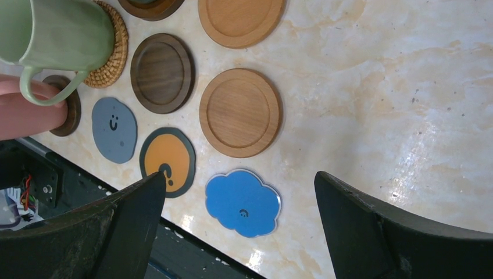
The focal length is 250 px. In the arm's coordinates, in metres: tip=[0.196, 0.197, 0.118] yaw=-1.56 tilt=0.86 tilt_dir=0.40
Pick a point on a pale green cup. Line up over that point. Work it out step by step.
Pale green cup: at (57, 33)
Where the gripper would land: (285, 153)
Gap right in the picture ~ -0.208 m
Gap up in the picture ~ 0.115 m
Picture right, in the arm's axes = (cos(yaw), sin(yaw)) = (cos(-1.56), sin(-1.56)) = (0.011, -1.000)
Picture up, in the arm's axes = (-sin(yaw), cos(yaw)) = (1.000, 0.011)
Move = gap right * picture right + gap up * picture up = -0.208 * (0.011, -1.000) + 0.115 * (1.000, 0.011) = (0.113, 0.209) m
Goal = tip + move = (0.196, 0.197) + (0.113, 0.209) = (0.309, 0.406) m
Length of the move = sqrt(0.113**2 + 0.209**2) = 0.238 m
Lined up already (within 0.02 m)? 0.238 >= 0.02, so no
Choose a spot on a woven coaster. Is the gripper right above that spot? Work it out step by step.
Woven coaster: at (103, 77)
Where the gripper would land: (285, 153)
Gap right in the picture ~ -0.237 m
Gap up in the picture ~ 0.086 m
Picture right, in the arm's axes = (cos(yaw), sin(yaw)) = (cos(-1.56), sin(-1.56)) = (0.011, -1.000)
Picture up, in the arm's axes = (-sin(yaw), cos(yaw)) = (1.000, 0.011)
Move = gap right * picture right + gap up * picture up = -0.237 * (0.011, -1.000) + 0.086 * (1.000, 0.011) = (0.083, 0.238) m
Goal = tip + move = (0.196, 0.197) + (0.083, 0.238) = (0.279, 0.435) m
Length of the move = sqrt(0.083**2 + 0.238**2) = 0.252 m
Lined up (within 0.02 m)? 0.252 >= 0.02, so no
